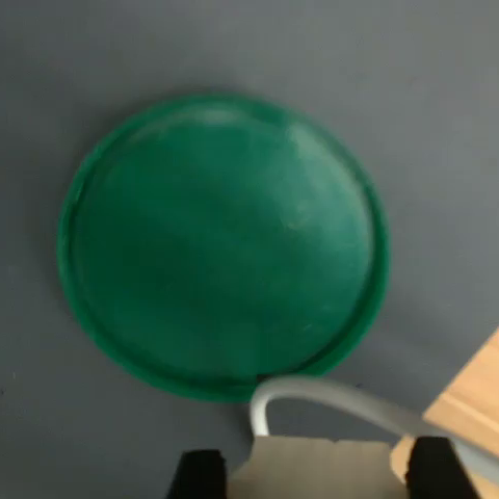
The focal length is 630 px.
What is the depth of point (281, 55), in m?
0.160
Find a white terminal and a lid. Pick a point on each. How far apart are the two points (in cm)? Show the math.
White terminal: pixel (310, 462), depth ~ 10.2 cm
Lid: pixel (221, 243), depth ~ 17.2 cm
Difference in the image plane ~ 4.2 cm
Depth difference = 17.2 - 10.2 = 7.0 cm
Distance = sqrt(difference in the image plane**2 + depth difference**2) = sqrt(4.2**2 + 7.0**2) = 8.2 cm
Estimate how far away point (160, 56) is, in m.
0.158
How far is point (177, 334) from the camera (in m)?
0.181
